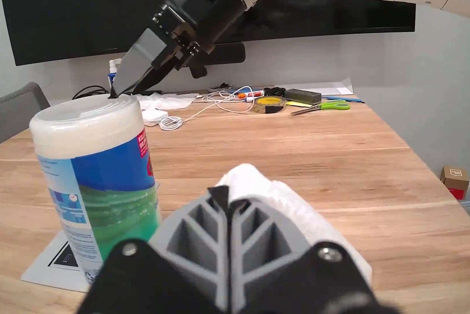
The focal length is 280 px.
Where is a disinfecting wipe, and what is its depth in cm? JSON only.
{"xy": [89, 141], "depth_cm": 22.9}
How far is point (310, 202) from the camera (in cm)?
43.7
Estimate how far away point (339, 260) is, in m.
0.072
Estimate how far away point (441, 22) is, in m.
1.044
